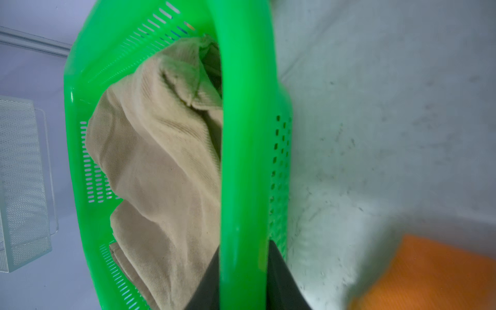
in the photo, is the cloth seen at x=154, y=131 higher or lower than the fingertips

Higher

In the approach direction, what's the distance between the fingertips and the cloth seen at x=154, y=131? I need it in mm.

69 mm

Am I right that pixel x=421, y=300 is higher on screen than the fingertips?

No

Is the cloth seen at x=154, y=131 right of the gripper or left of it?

Left

